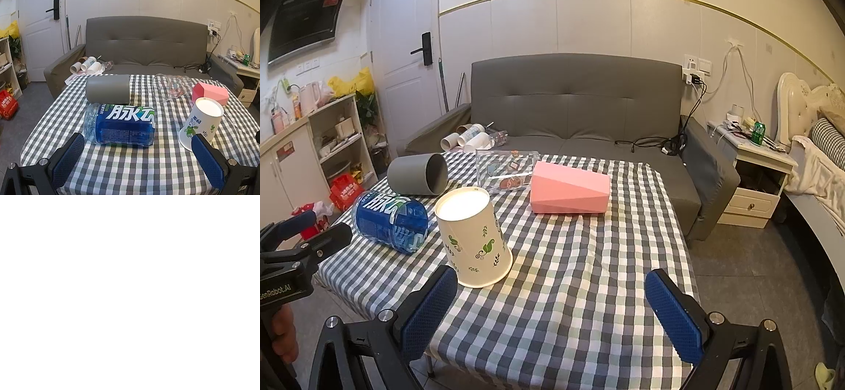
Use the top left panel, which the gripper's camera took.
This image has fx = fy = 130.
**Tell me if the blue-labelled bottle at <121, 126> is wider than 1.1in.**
Yes

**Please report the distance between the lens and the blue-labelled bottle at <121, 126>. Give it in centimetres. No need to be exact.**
The blue-labelled bottle at <121, 126> sits about 18cm away.

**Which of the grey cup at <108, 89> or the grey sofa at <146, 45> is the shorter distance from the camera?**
The grey cup is the nearer one.

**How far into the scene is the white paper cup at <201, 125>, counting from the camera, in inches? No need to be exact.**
Approximately 7in.

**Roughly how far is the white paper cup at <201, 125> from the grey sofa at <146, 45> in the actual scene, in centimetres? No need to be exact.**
Straight line: 103cm.

